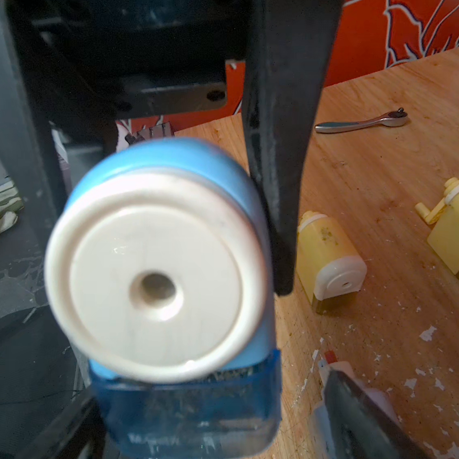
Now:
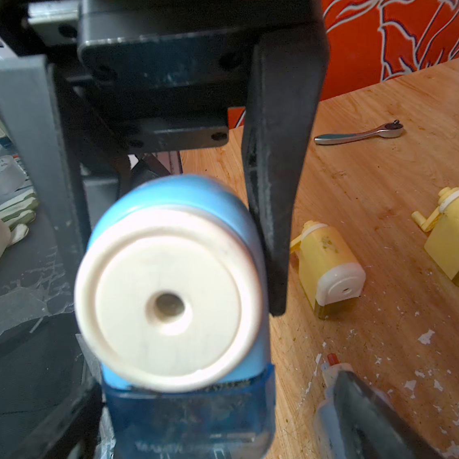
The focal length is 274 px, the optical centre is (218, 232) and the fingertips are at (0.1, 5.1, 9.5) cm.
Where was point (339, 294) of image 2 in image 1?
[338, 288]
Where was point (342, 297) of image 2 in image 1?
[341, 292]
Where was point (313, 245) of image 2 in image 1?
[312, 236]
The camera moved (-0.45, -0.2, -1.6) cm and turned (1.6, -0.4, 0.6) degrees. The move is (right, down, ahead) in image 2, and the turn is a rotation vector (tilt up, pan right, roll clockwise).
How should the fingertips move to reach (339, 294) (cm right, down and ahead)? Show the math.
Match in image 1: (338, 288)
Lens distortion: small
Corrected for the turn = (338, 288) rotated by (-1.6, 0.4, -0.6) degrees = (342, 295)
Parallax in x = 342 - 339 = 3 px, too small to triangulate
Estimated depth ~ 28.4 cm
Right of the camera ~ 12.6 cm
Down from the camera ~ 6.0 cm
Offset = (right, down, depth) - fingertips = (12.6, 6.0, 28.4) - (0.1, 5.1, 9.5) = (12.5, 0.9, 18.9) cm
Is that point where the fingertips would close? no
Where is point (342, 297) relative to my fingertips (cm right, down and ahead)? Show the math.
Match in image 1: (341, 292)
Lens distortion: small
Corrected for the turn = (341, 292) rotated by (-1.6, 0.4, -0.6) degrees = (345, 299)
Parallax in x = 345 - 342 = 3 px, too small to triangulate
Estimated depth ~ 29.0 cm
Right of the camera ~ 13.1 cm
Down from the camera ~ 6.5 cm
Offset = (right, down, depth) - fingertips = (13.1, 6.5, 29.0) - (0.1, 5.1, 9.5) = (13.0, 1.4, 19.5) cm
Is that point where the fingertips would close? no
